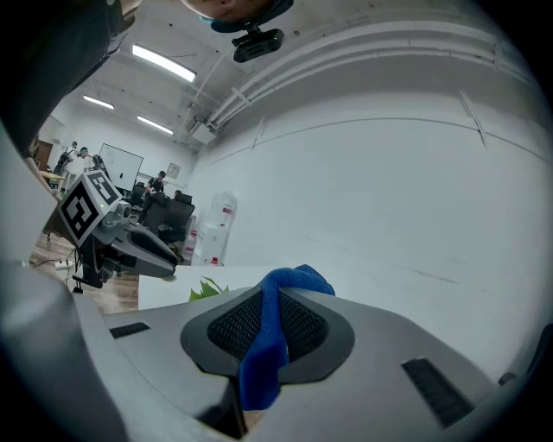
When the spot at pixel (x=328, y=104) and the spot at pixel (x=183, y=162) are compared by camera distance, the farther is the spot at pixel (x=183, y=162).
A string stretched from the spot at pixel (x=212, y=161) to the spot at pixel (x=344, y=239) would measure 3.6 m.
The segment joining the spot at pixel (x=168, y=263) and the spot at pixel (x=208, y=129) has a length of 3.9 m.
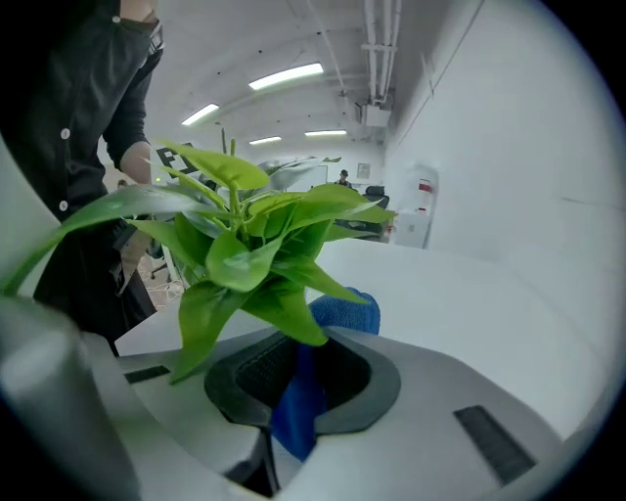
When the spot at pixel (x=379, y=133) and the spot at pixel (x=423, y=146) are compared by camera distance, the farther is the spot at pixel (x=379, y=133).
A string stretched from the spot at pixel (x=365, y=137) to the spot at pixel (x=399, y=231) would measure 5.4 m.
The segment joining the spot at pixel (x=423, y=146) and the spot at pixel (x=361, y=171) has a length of 4.4 m.
